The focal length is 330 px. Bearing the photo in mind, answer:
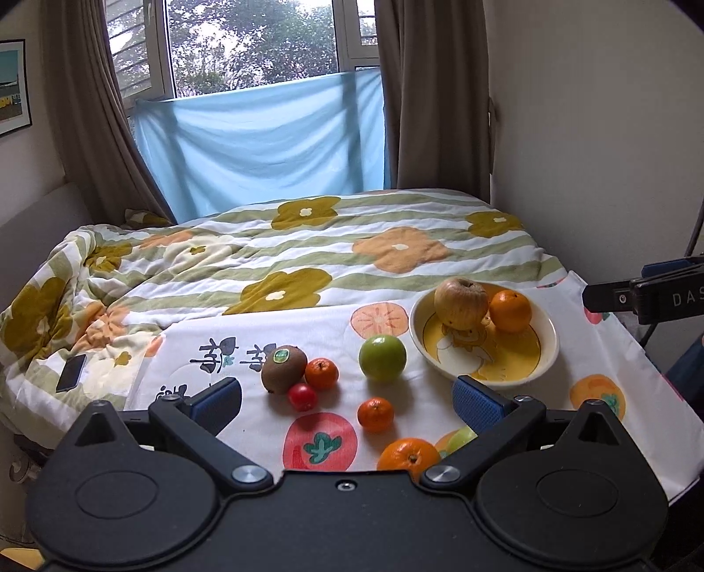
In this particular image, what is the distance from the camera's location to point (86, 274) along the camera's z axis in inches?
35.53

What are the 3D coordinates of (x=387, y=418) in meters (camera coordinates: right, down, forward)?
(0.041, 0.112, 0.311)

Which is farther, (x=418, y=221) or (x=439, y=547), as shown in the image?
(x=418, y=221)

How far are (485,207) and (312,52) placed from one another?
110.9 cm

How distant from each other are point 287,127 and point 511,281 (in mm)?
1267

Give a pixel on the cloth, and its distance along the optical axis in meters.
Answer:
[616, 352], 0.327 meters

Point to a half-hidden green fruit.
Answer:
(462, 437)

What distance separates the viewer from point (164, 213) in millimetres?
1544

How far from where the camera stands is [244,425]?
0.335m

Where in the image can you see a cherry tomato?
(302, 397)

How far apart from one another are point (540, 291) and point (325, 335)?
0.361 meters

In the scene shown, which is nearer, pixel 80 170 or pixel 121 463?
pixel 121 463

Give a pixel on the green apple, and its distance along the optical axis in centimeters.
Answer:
(382, 357), 35.2 centimeters

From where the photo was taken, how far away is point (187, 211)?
5.258 ft

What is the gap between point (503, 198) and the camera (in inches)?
53.38

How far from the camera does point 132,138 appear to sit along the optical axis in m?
1.240

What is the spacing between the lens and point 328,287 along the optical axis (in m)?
0.835

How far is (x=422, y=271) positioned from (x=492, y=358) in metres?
0.536

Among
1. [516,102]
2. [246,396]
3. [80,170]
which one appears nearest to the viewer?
[246,396]

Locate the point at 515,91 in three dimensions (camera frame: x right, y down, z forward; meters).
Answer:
(0.703, -0.891, 1.013)

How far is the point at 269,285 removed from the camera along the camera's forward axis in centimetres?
88.4
